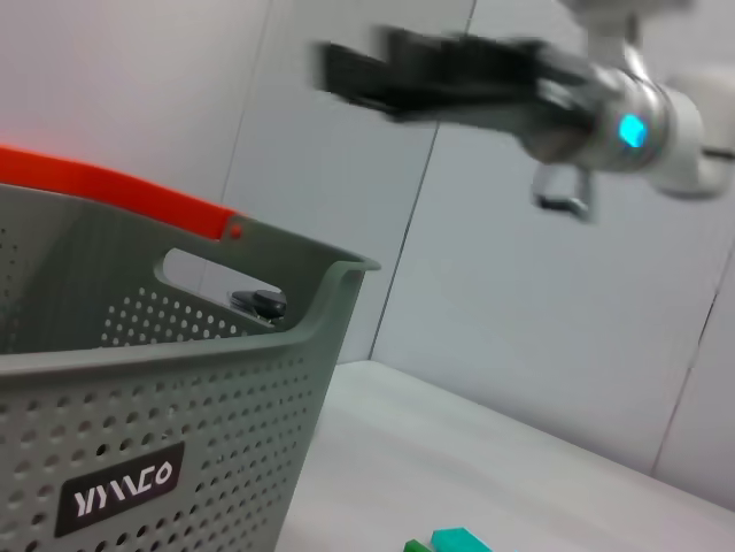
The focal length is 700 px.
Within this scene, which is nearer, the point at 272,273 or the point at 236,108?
the point at 272,273

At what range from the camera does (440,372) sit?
38.06 inches

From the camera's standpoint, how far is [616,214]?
0.875 meters

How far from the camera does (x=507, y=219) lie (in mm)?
930

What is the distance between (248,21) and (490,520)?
18.42 inches

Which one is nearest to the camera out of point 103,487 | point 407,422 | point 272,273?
point 103,487

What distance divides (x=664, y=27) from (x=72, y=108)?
2.294 ft

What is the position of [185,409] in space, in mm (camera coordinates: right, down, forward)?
(-69, 51, 278)

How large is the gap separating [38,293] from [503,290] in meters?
0.603

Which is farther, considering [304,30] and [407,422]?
[407,422]

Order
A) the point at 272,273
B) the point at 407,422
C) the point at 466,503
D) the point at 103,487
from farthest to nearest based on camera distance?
the point at 407,422 → the point at 466,503 → the point at 272,273 → the point at 103,487

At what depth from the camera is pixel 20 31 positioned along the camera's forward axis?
1.453ft

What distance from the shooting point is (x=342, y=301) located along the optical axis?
370mm

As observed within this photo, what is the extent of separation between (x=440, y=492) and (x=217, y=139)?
364 millimetres

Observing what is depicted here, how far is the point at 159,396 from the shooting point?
261 mm

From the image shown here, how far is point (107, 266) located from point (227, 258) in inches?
3.84

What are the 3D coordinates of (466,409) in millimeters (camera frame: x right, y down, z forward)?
(135, 164, 889)

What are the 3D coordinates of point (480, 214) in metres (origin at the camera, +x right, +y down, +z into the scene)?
(0.162, -0.090, 0.944)

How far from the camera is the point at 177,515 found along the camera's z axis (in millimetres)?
297

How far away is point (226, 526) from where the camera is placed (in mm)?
338

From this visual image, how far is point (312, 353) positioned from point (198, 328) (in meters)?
0.149

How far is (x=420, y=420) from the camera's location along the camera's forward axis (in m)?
0.791

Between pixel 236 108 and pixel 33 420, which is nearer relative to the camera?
pixel 33 420
